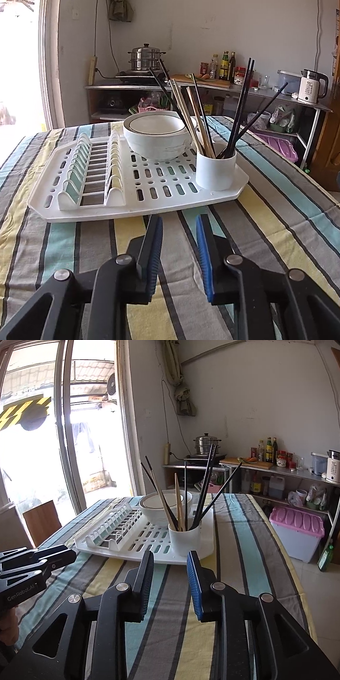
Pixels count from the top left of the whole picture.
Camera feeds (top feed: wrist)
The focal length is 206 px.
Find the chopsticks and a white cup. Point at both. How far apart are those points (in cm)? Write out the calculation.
Chopsticks: at (200, 125), depth ≈ 35.4 cm
White cup: at (216, 169), depth ≈ 32.4 cm
Offset in the image plane ≈ 8.0 cm
Depth offset = 35.4 - 32.4 = 3.0 cm
Total distance = √(offset in the image plane² + depth offset²) = √(8.0² + 3.0²) = 8.5 cm
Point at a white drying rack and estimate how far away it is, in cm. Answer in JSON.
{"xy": [90, 206], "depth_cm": 29.0}
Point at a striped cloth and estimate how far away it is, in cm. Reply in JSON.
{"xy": [284, 211], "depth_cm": 32.1}
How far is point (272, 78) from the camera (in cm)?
151.0
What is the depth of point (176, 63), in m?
1.647
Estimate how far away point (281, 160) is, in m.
0.480
